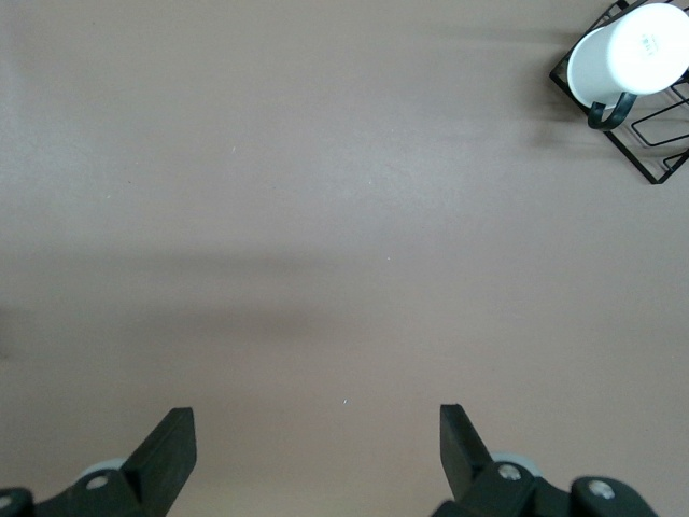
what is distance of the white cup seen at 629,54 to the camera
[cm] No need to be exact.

About 42 cm.

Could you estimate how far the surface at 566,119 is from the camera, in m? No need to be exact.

About 0.58 m.

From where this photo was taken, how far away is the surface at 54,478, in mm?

About 637 mm.

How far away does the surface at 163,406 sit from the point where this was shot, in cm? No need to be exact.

About 62 cm.

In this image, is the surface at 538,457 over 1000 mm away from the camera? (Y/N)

N.

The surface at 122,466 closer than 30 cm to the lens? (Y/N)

Y.

